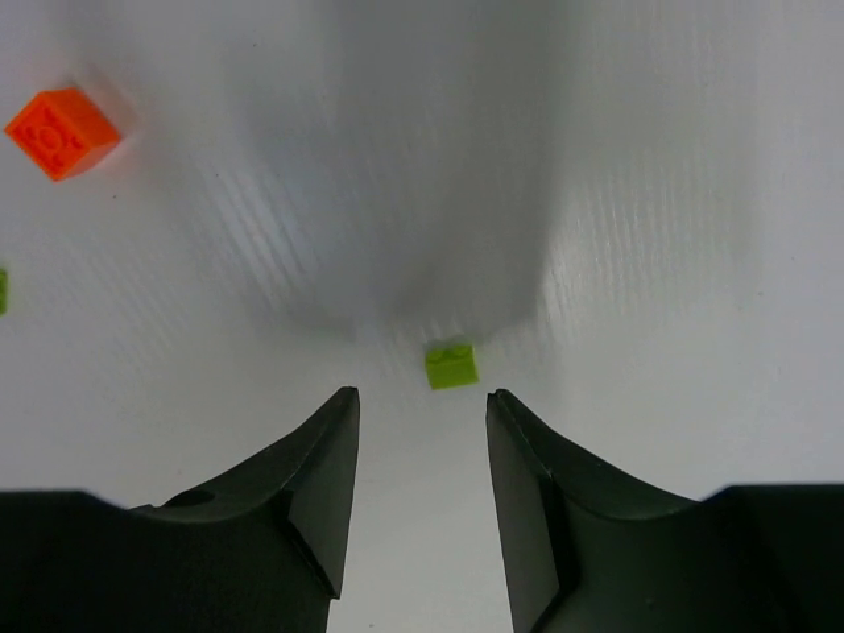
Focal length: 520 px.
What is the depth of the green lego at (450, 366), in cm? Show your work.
True size ≈ 1.6 cm
Edge pixels: (426, 372), (474, 362)
Apparent size = √((474 − 426)² + (372 − 362)²) = 49 px
Depth = focal length × true size ÷ apparent size = 520 × 1.6 ÷ 49 = 17.0 cm
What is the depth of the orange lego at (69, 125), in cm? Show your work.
True size ≈ 2.1 cm
Edge pixels: (34, 161), (92, 103)
Apparent size = √((92 − 34)² + (161 − 103)²) = 82 px
Depth = focal length × true size ÷ apparent size = 520 × 2.1 ÷ 82 = 13.3 cm
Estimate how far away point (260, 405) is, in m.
0.181
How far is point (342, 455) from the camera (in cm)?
11.5
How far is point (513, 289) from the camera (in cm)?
15.6
